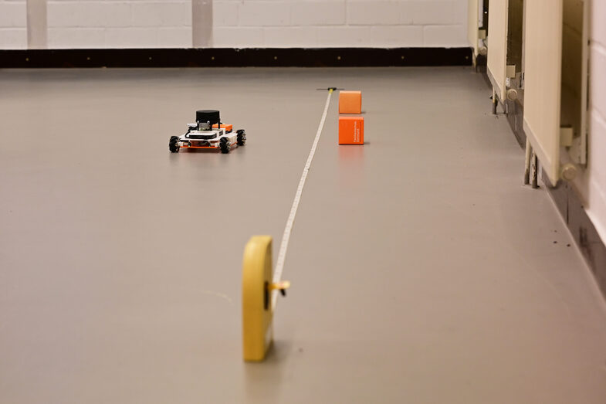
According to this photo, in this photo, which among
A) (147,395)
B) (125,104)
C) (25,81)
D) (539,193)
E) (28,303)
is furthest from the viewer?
(25,81)

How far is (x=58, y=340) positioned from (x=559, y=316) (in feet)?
4.07

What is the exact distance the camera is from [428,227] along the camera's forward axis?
5310 mm

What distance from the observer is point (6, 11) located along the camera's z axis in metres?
16.4

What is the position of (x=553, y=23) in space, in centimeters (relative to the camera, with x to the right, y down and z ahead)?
(73, -52, 451)

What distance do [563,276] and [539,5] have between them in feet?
3.97

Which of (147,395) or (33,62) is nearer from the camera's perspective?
(147,395)

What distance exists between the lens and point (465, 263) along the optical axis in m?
4.63

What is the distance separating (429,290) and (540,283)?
13.3 inches

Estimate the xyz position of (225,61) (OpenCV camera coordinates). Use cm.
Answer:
(-83, -150, 1649)

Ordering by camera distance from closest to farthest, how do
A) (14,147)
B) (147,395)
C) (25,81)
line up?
(147,395) → (14,147) → (25,81)

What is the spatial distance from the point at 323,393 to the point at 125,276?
4.78 ft

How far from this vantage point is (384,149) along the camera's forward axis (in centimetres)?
801

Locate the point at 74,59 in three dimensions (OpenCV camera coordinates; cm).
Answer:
(-246, -154, 1667)

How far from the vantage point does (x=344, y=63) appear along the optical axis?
16315 mm

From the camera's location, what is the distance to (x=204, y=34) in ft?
54.1

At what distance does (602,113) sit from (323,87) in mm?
9068

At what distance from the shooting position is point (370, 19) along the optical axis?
16.1 m

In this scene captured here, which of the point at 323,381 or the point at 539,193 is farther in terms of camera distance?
the point at 539,193

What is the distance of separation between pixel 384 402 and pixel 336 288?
3.93ft

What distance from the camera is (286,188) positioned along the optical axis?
640cm

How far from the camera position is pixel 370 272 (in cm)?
447
